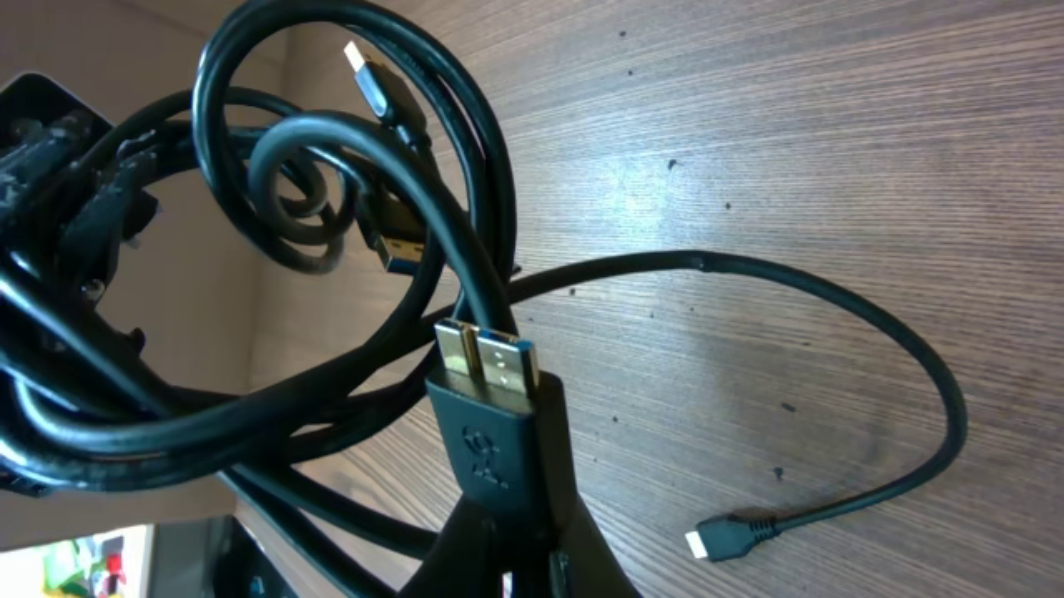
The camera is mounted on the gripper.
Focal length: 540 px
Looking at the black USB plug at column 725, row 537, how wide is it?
Around 21 mm
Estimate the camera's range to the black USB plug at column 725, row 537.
Around 282 mm
